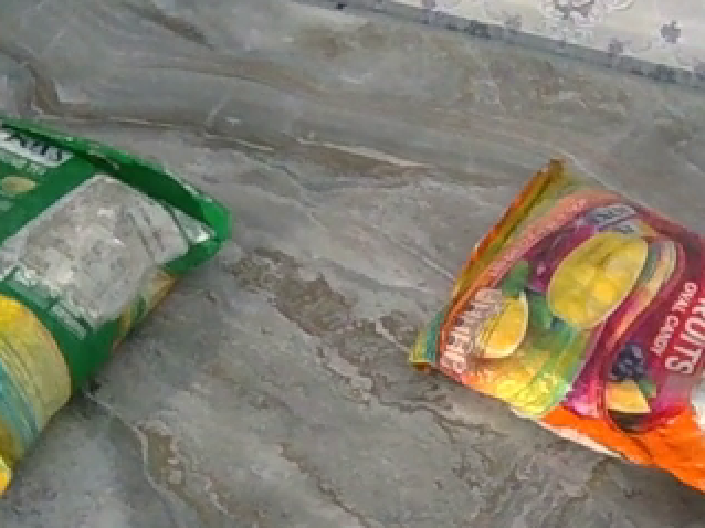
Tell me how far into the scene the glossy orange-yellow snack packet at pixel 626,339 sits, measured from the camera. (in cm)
Around 33.7 centimeters.
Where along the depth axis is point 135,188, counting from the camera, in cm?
About 39.9 centimeters from the camera.
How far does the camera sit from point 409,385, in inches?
Around 14.2 inches.
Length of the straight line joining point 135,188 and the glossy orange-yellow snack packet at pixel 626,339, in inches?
Somewhere around 8.8 inches.
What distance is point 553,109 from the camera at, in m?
Around 0.474 meters.
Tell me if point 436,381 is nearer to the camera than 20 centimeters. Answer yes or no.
no
